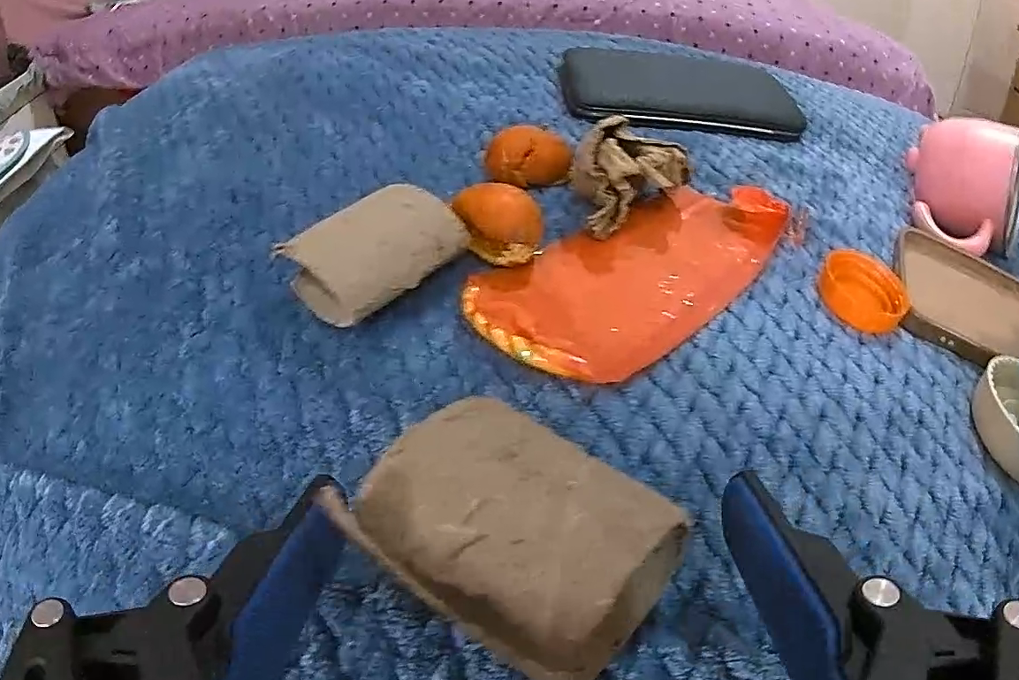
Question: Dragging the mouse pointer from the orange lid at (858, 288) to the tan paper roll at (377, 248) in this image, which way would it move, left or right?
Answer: Left.

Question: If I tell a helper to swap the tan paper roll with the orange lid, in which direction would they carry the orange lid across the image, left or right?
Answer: Left.

